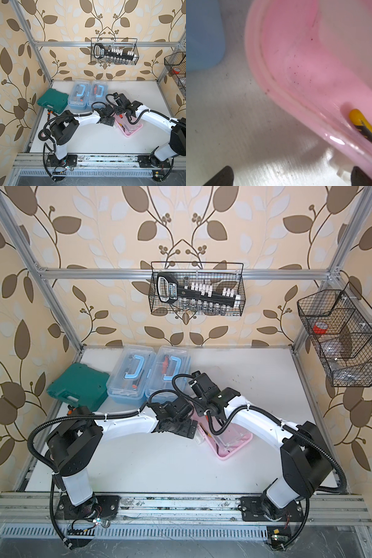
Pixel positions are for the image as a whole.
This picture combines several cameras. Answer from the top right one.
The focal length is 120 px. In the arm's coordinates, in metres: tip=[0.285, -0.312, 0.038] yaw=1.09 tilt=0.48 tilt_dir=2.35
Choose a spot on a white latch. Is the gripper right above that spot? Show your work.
White latch: at (341, 168)
Where the gripper would land: (289, 158)
Gap right in the picture: about 0.055 m
Gap up in the picture: about -0.013 m
Picture right, in the arm's axes = (cos(yaw), sin(yaw)) = (cos(1.09), sin(1.09)) = (0.462, 0.887)
Picture up, in the arm's axes = (-sin(yaw), cos(yaw)) = (-0.887, 0.462)
Move = gap right * picture right + gap up * picture up = 0.055 * (0.462, 0.887) + (-0.013) * (-0.887, 0.462) = (0.037, 0.043) m
New position = tip + move = (0.285, -0.312) + (0.037, 0.043) = (0.322, -0.269) m
Length of the move = sqrt(0.037^2 + 0.043^2) = 0.057 m
Lined up (within 0.02 m)? 0.057 >= 0.02, so no
